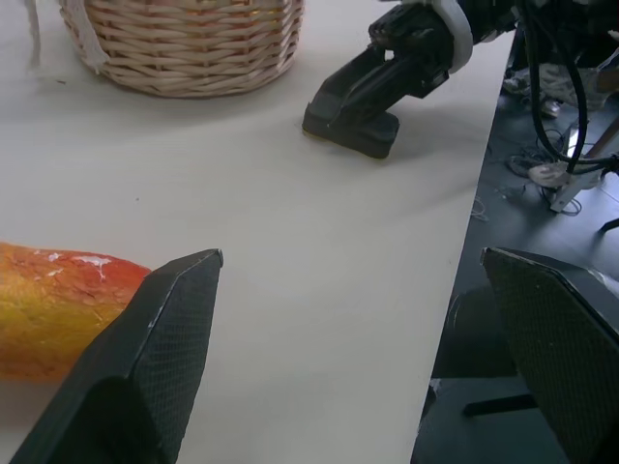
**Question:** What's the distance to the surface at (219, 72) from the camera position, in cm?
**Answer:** ~27.8cm

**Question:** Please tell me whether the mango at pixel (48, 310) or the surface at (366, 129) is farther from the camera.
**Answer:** the surface at (366, 129)

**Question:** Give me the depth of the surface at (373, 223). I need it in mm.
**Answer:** ~235mm

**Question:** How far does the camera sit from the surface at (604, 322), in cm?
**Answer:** ~6.2cm

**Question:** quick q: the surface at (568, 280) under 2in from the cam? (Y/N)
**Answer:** N

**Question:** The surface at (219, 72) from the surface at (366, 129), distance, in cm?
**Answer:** ~11.5cm

